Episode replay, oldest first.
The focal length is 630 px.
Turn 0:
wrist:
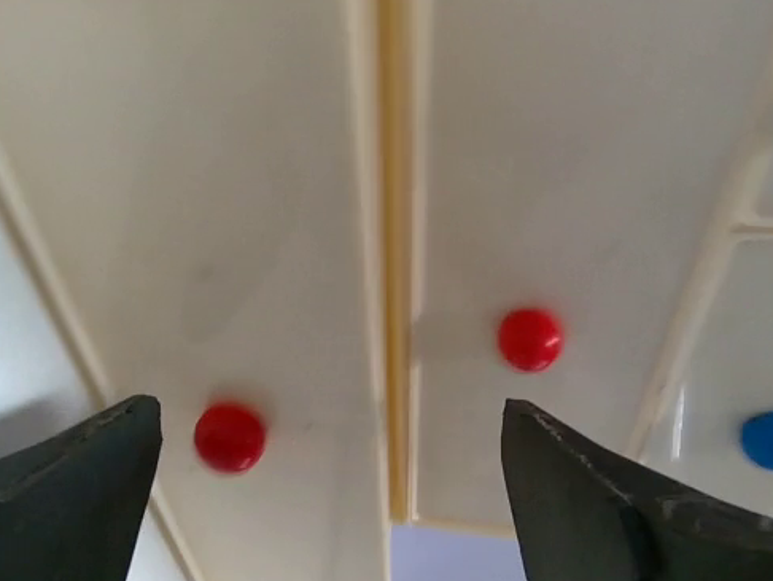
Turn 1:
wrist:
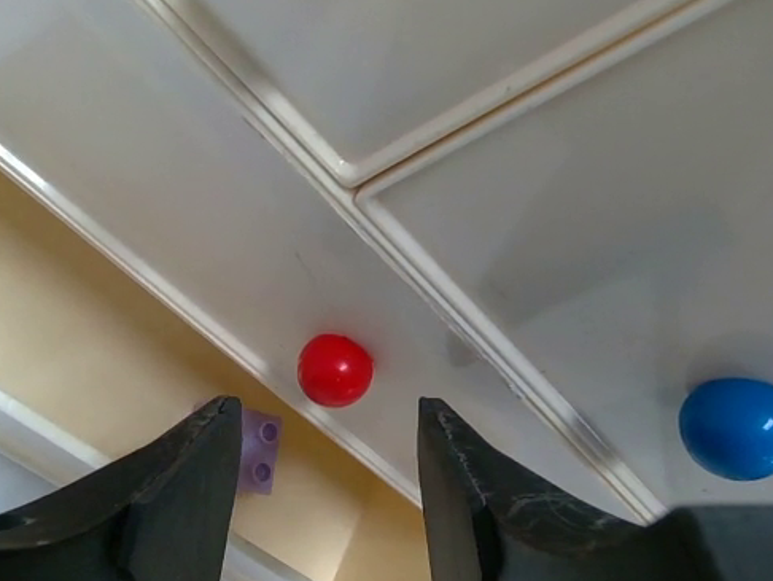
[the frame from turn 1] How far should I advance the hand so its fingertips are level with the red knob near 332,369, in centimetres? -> Roughly 1cm.
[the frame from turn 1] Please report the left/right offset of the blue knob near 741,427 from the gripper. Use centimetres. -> 7cm to the right, more or less.
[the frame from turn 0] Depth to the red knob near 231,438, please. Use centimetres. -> About 16cm.
